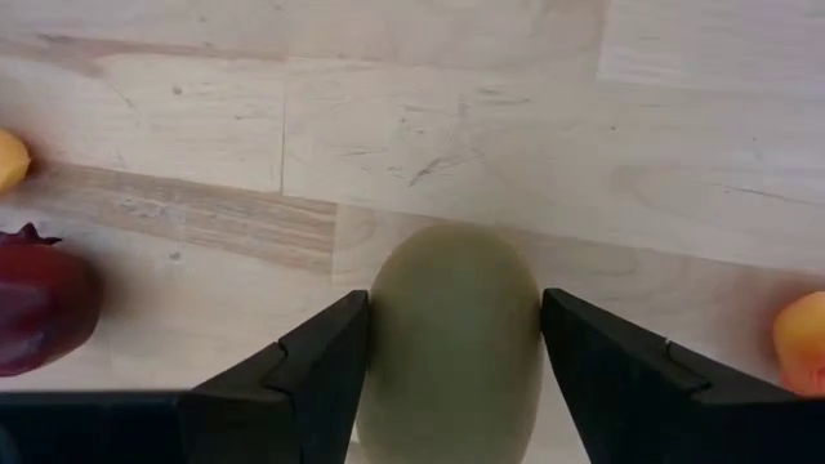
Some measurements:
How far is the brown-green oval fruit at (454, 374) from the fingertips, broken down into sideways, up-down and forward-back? Left: 0.0 inches, down: 0.4 inches, back: 0.6 inches
